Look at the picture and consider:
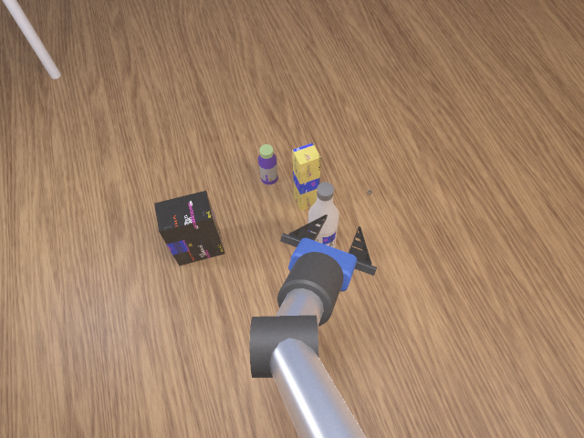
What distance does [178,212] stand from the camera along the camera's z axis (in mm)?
900

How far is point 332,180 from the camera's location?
3.683 feet

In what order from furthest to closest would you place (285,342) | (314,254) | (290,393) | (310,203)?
(310,203) → (314,254) → (285,342) → (290,393)

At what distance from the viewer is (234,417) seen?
87.5cm

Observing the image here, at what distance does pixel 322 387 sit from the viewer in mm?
378

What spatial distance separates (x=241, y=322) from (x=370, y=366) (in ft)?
0.888

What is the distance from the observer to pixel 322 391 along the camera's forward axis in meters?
0.374

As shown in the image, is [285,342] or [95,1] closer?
[285,342]

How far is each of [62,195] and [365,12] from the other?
0.991 m

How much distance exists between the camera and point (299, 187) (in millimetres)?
1000

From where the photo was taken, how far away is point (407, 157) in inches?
45.24

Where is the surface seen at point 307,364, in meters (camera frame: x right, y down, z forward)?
(0.013, 0.124, 0.403)

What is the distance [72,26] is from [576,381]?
1.574m

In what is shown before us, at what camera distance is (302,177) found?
3.167 ft

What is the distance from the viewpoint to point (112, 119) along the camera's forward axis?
4.040ft

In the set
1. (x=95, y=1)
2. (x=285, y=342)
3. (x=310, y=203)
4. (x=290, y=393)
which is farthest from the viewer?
(x=95, y=1)

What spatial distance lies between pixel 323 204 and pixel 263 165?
0.820ft

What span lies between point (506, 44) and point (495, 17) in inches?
4.41

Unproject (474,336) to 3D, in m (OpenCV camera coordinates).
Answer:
(0.361, 0.233, 0.936)

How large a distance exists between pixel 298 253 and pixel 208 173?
0.613 m

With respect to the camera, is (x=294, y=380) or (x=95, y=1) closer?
(x=294, y=380)

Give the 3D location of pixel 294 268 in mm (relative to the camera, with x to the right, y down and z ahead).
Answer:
(3, 58, 550)
